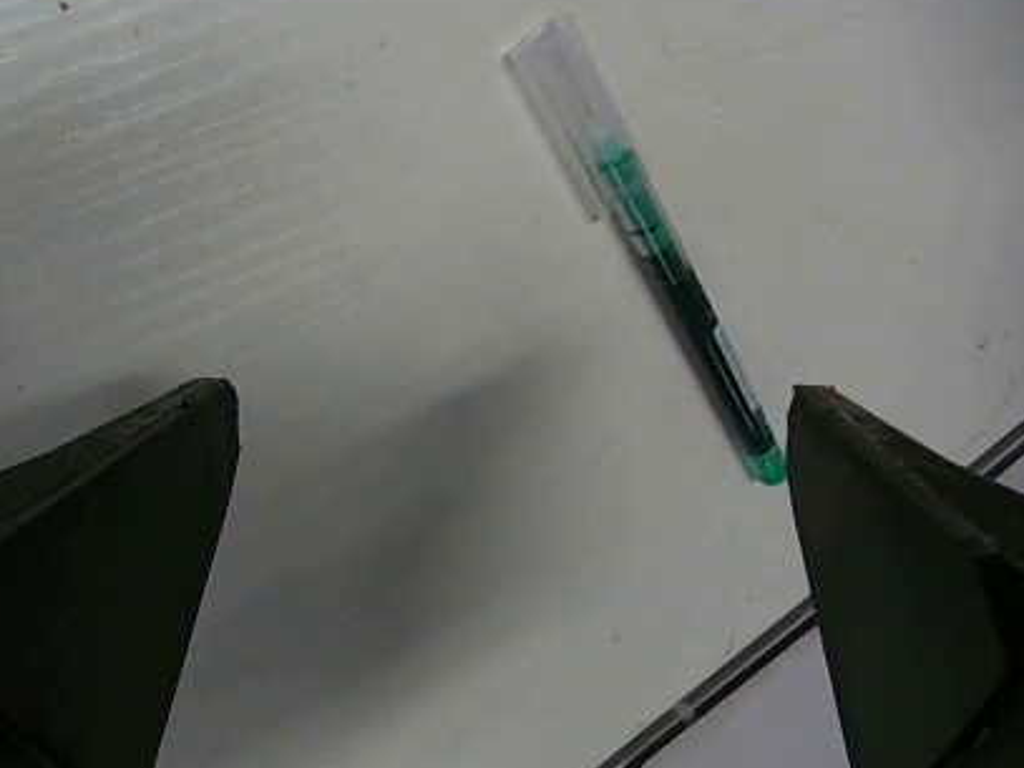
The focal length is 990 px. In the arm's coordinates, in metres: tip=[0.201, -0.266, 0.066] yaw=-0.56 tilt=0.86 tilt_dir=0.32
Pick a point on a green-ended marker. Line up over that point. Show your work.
Green-ended marker: pixel (552, 69)
Going straight down, the gripper lands at: (353, 323)
Error right in the image: about 0.043 m
Error up in the image: about 0.047 m
Image right, in the arm's axes = (cos(yaw), sin(yaw)) = (cos(-0.56), sin(-0.56)) = (0.847, -0.531)
Image up, in the arm's axes = (-sin(yaw), cos(yaw)) = (0.531, 0.847)
Move = error right * image right + error up * image up = 0.043 * (0.847, -0.531) + 0.047 * (0.531, 0.847) = (0.061, 0.017) m
New position = tip + move = (0.201, -0.266) + (0.061, 0.017) = (0.262, -0.249) m
Length of the move = sqrt(0.061^2 + 0.017^2) = 0.063 m
Lined up already (within 0.02 m)? 0.063 >= 0.02, so no
